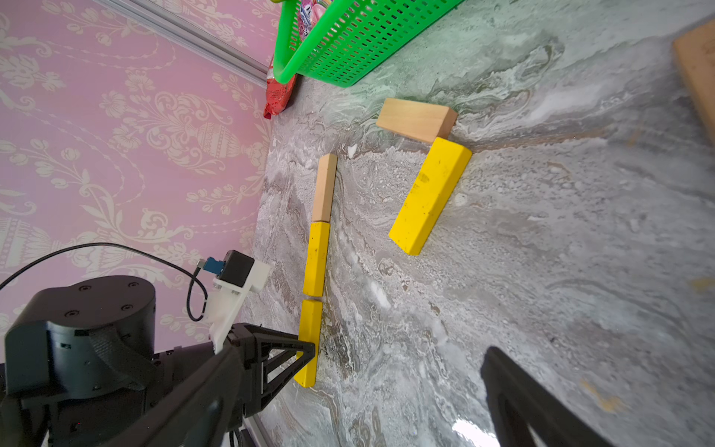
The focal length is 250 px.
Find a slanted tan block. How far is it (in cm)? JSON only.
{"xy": [416, 120], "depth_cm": 22.9}
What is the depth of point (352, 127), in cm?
34.2
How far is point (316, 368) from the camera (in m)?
0.310
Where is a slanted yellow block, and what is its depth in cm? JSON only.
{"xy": [429, 195], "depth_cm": 20.3}
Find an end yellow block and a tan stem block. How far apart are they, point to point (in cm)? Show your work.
End yellow block: at (311, 322), depth ≈ 31.5 cm
Tan stem block: at (324, 189), depth ≈ 34.6 cm
Difference across the image ≈ 16.0 cm
Depth difference = 34.6 - 31.5 = 3.1 cm
Distance = √(difference across the image² + depth difference²) = √(16.0² + 3.1²) = 16.3 cm
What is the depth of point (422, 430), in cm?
18.8
